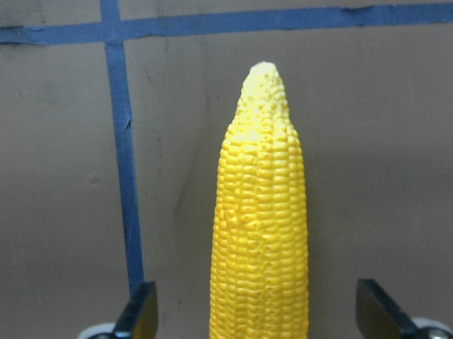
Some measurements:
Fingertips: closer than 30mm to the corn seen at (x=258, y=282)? yes
